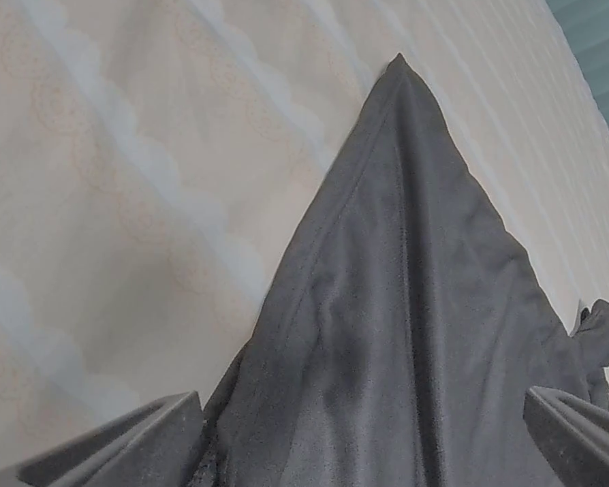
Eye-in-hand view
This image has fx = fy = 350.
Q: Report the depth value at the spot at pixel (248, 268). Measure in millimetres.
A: It's roughly 158 millimeters from the lens.
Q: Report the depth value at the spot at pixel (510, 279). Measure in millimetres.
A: It's roughly 270 millimeters from the lens.
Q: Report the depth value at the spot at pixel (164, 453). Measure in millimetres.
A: It's roughly 81 millimeters from the lens.
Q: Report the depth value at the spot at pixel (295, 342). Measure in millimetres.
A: It's roughly 158 millimeters from the lens.
